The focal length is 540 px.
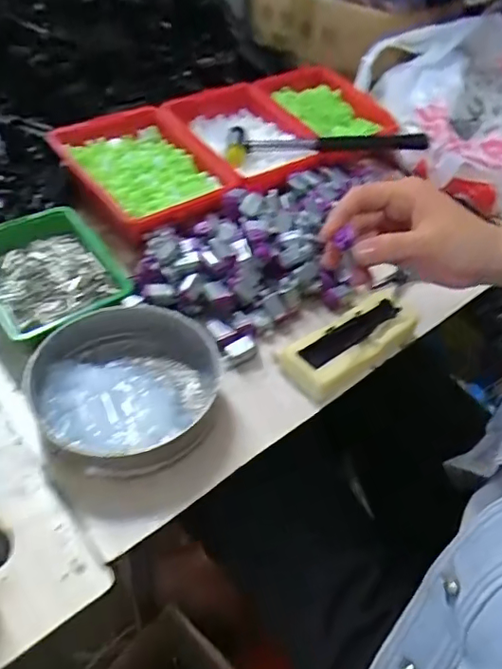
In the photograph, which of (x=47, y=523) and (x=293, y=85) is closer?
(x=47, y=523)

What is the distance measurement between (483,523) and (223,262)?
308mm

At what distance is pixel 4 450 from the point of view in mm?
387

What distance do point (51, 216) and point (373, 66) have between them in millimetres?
521

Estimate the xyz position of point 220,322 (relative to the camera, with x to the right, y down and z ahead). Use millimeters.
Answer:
(-28, -11, 486)

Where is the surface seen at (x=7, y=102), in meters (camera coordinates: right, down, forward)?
(-0.302, -0.286, 0.664)

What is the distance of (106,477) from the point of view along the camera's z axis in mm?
372

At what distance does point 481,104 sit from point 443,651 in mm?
748

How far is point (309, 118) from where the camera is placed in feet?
2.358

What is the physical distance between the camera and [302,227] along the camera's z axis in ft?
1.753

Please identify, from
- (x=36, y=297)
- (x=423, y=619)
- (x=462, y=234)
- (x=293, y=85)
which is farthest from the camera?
(x=293, y=85)

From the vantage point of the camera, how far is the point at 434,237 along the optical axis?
1.241 feet

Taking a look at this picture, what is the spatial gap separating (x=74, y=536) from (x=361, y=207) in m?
0.301

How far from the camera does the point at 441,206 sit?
39.1cm

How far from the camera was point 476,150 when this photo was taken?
2.048 ft

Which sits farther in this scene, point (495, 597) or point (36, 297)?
point (36, 297)

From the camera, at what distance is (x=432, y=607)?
334mm

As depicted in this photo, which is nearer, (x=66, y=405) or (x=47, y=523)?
(x=47, y=523)

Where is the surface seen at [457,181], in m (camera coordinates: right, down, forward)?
(0.243, -0.181, 0.633)

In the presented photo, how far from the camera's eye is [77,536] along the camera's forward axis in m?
0.354

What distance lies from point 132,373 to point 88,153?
0.950 ft

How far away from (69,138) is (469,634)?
564 mm

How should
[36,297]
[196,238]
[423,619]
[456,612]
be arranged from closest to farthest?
[456,612] → [423,619] → [36,297] → [196,238]
